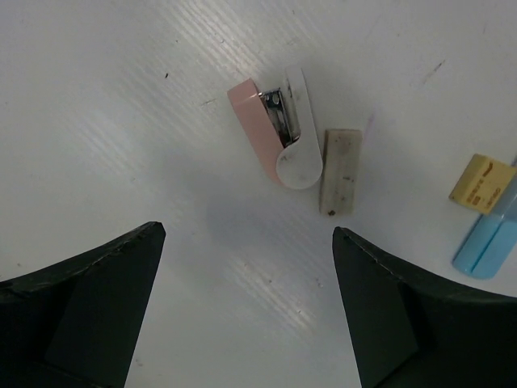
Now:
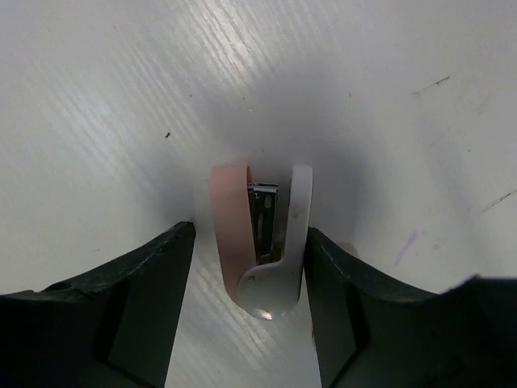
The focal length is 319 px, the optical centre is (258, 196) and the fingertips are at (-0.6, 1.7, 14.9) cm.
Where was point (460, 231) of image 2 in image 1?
[408, 104]
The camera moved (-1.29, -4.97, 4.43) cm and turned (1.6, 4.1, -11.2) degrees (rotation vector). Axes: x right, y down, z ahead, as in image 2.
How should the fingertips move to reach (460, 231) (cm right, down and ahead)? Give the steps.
Same point in image 1: (408, 104)
Lens distortion: small
Corrected for the turn = (408, 104) rotated by (-1.6, -4.1, 11.2) degrees = (394, 144)
Shift in y = 144 - 231 = -87 px
Pixels from centre = 144 - 196 = -52 px
Depth = (focal length * move down - pixels from centre * move ahead) / shift = (319 * (-4.97) - (-52) * 4.43) / (-87) = (-1585.43 - (-230.36)) / (-87) = -1355.07 / (-87) = 15.6 cm
Right of the camera = (x - centre x) * depth / focal length = (460 - 258) * 15.6 / 319 = 9.9 cm
Down from the camera = (y - centre y) * depth / focal length = (231 - 196) * 15.6 / 319 = 1.7 cm
Offset = (right, down, depth) - fingertips = (9.9, 1.7, 15.6) - (-0.6, 1.7, 14.9) = (10.5, 0.0, 0.7) cm
Between the fingers? no
